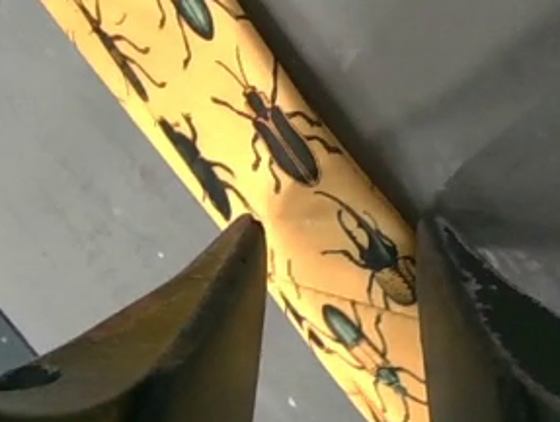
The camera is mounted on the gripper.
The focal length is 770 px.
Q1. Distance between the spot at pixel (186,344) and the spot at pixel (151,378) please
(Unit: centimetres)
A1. roughly 1 centimetre

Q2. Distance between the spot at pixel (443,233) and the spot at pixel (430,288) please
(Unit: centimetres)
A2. roughly 1 centimetre

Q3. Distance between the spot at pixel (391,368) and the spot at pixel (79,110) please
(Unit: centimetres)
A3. roughly 11 centimetres

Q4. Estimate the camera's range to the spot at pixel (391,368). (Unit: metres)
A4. roughly 0.16 metres

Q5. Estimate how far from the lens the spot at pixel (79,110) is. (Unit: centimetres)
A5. roughly 21 centimetres

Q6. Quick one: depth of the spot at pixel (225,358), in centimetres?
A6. roughly 10 centimetres

